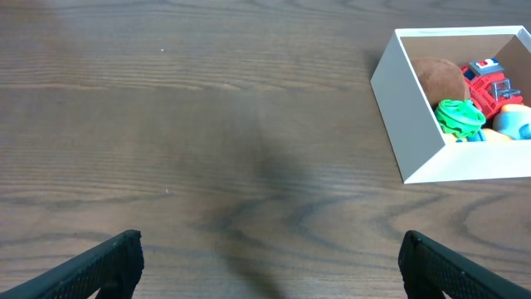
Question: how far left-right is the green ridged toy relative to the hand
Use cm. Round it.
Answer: right 22 cm

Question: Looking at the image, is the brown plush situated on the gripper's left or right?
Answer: right

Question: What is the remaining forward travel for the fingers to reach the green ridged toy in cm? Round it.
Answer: ~22 cm

